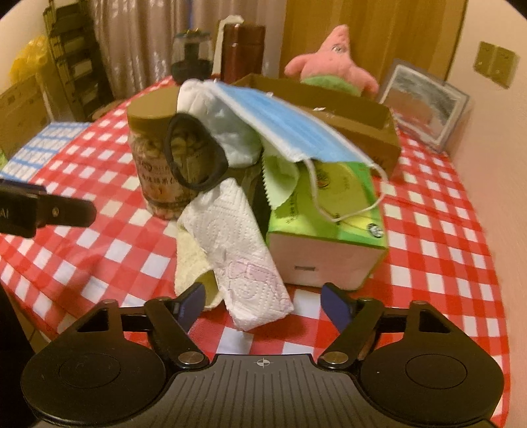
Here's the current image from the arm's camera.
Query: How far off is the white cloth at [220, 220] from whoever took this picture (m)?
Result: 0.199 metres
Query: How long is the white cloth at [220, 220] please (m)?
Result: 0.120 metres
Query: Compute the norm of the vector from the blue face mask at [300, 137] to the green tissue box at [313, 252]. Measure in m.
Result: 0.089 metres
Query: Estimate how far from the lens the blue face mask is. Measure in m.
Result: 0.162 metres
